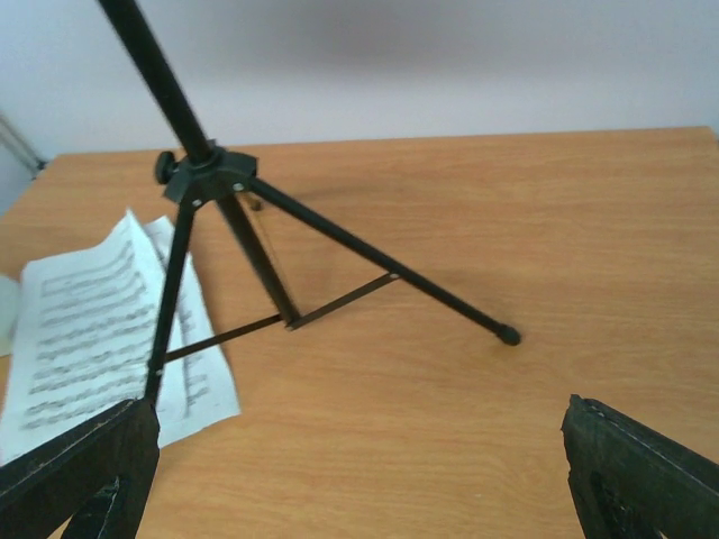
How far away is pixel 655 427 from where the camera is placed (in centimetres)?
37.8

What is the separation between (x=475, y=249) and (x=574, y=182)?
170 millimetres

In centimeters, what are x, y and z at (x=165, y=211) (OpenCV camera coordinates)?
(-29.6, -8.5, 68.3)

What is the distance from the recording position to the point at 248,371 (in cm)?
48.4

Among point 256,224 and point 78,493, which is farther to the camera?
point 256,224

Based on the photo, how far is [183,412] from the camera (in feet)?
1.522

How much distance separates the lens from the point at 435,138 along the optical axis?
2.209 ft

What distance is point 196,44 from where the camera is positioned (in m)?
0.623

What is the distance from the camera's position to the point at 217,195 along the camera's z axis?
1.056 ft

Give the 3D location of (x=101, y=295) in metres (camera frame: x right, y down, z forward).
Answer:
(-0.334, 0.039, 0.575)

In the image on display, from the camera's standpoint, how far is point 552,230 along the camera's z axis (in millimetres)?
528

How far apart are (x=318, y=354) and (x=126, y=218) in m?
0.321

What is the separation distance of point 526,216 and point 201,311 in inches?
16.45

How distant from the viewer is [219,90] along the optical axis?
679mm

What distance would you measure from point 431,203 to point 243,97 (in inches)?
13.43

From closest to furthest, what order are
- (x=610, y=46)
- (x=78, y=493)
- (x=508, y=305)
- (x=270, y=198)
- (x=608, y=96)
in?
(x=78, y=493) → (x=270, y=198) → (x=508, y=305) → (x=610, y=46) → (x=608, y=96)

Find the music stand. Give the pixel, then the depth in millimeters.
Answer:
(225,180), 313 millimeters

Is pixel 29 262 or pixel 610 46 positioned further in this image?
pixel 29 262
